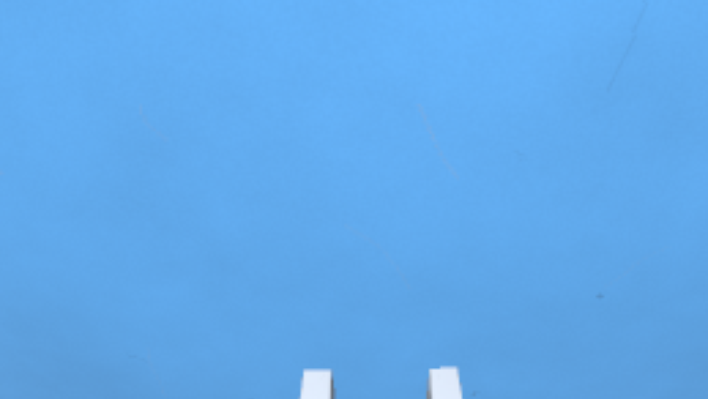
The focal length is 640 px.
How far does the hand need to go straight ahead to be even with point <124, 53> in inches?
0.7 in.

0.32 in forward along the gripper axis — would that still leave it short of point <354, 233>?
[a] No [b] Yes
b

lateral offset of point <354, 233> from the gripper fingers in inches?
0.2 in left.

